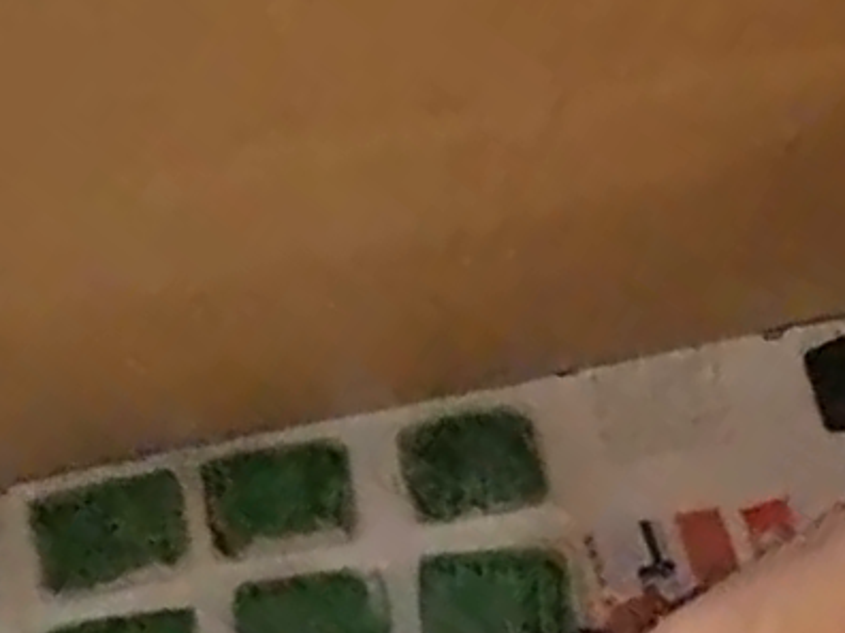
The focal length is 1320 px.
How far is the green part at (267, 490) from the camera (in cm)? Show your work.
Edges: (206, 509), (352, 480)
True span ~ 6.4 cm
Span in the image = sqrt((352 - 206)**2 + (509 - 480)**2) = 149 px
Distance from the camera = focal length * true span / span in the image = 1320 * 6.4 / 149 = 56.7 cm
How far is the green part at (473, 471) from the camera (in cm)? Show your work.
Edges: (401, 472), (541, 448)
True span ~ 6.3 cm
Span in the image = sqrt((541 - 401)**2 + (472 - 448)**2) = 142 px
Distance from the camera = focal length * true span / span in the image = 1320 * 6.3 / 142 = 58.6 cm
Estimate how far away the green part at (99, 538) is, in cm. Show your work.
Edges: (35, 548), (184, 511)
True span ~ 6.6 cm
Span in the image = sqrt((184 - 35)**2 + (548 - 511)**2) = 154 px
Distance from the camera = focal length * true span / span in the image = 1320 * 6.6 / 154 = 56.6 cm
